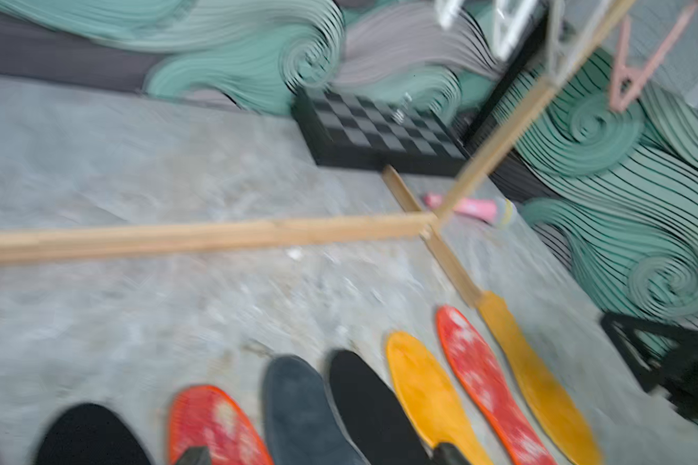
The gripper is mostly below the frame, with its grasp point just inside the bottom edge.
[request] Measure how far the red insole @ [472, 361] is from the gripper's fingertips.
[reply] 402 millimeters
[request] Measure the sideways offset of the black insole @ [378, 426] from the jaws.
[reply] 60 millimeters right
[request] How far forward must the end effector still travel before its fingertips draw even with the black insole @ [378, 426]?
[reply] 177 millimeters
